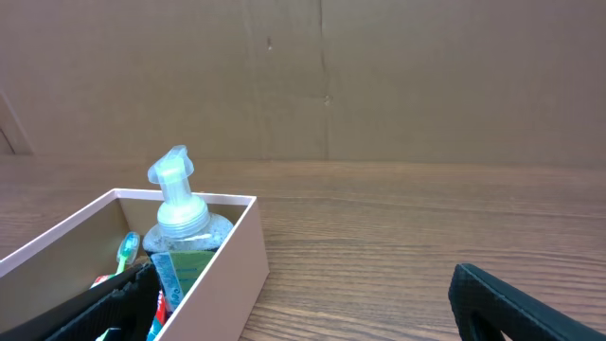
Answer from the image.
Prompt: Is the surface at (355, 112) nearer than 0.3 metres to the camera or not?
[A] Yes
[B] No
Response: B

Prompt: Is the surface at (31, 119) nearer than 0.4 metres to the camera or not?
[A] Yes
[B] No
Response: B

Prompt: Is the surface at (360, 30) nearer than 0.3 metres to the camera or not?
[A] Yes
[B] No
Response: B

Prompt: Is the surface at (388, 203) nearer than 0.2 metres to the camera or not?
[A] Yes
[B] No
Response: B

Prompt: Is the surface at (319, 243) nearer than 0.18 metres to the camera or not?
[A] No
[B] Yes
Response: A

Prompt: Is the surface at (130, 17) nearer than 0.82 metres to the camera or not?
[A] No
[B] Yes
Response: B

